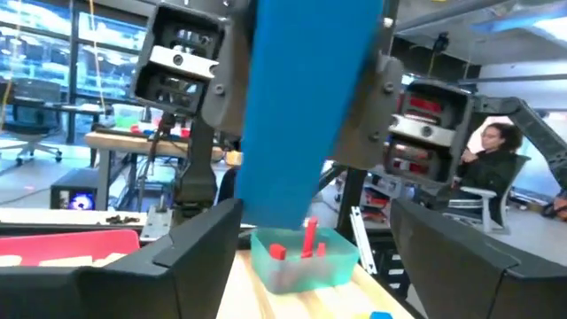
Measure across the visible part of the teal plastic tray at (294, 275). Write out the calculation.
Actual size ≈ 19.3 cm
Edges: (253, 261), (357, 260)
Size in the image = √((357 − 253)² + (261 − 260)²) = 104 px
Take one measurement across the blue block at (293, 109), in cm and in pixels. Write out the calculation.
Actual size ≈ 3.3 cm
Edges: (246, 103), (345, 116)
Size in the image = √((345 − 246)² + (116 − 103)²) = 100 px
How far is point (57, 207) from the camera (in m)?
1.788
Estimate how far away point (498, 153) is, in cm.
230.0
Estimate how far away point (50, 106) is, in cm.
329.9
